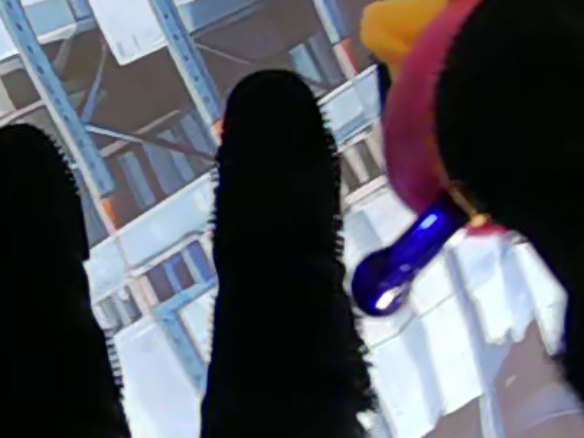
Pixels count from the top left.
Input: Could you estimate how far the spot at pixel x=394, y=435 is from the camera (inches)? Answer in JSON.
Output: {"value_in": 29.6}
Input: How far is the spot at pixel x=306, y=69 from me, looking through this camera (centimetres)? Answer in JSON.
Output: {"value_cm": 77.3}
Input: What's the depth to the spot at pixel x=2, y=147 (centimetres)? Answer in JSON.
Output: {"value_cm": 12.5}
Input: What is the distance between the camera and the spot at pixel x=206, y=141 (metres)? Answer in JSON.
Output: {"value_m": 0.645}
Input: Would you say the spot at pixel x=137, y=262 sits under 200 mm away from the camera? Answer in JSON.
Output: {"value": false}
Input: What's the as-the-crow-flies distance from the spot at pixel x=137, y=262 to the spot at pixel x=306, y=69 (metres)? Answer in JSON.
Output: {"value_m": 0.298}
